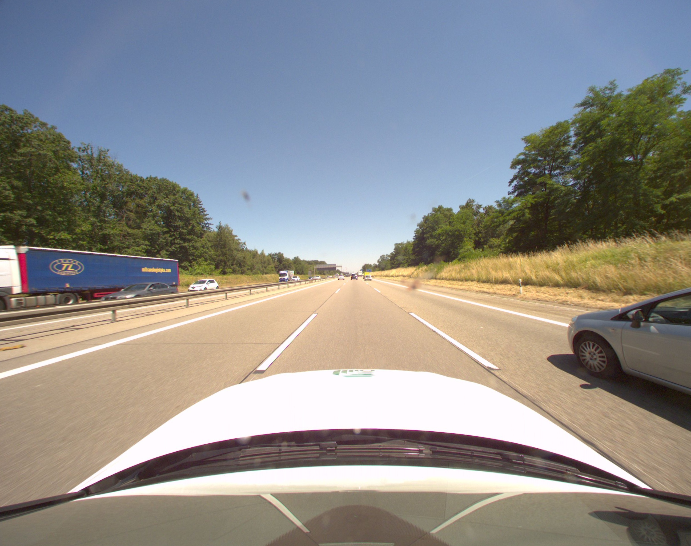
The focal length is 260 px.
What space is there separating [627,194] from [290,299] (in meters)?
26.3

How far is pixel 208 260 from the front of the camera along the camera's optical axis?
70369mm

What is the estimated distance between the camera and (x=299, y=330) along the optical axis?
23.1ft

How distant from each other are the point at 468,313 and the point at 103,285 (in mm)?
26193

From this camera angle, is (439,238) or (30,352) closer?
(30,352)

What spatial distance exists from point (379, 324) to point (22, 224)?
186 feet

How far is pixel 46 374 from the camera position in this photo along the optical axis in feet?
13.4

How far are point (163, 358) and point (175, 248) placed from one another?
6417 cm

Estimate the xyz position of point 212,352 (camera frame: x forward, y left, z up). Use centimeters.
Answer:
(510, 273, -157)

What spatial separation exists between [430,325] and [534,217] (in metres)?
35.1

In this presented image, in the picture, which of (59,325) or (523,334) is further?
(59,325)

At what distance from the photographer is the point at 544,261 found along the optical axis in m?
17.3

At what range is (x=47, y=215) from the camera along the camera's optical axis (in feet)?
115

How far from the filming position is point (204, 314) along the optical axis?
10.1m

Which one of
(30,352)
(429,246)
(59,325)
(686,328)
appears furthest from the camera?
(429,246)

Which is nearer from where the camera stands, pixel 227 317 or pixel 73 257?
pixel 227 317

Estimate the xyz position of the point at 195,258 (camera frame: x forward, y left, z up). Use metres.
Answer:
(64.68, 38.75, 3.21)

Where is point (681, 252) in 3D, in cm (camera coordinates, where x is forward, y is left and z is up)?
(1046, -1338, 74)

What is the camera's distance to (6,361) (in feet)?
15.5

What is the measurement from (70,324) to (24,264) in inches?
503

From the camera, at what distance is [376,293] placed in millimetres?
20424

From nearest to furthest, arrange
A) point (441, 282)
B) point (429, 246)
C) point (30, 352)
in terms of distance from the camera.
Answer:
point (30, 352), point (441, 282), point (429, 246)

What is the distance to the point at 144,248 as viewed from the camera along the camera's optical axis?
156ft
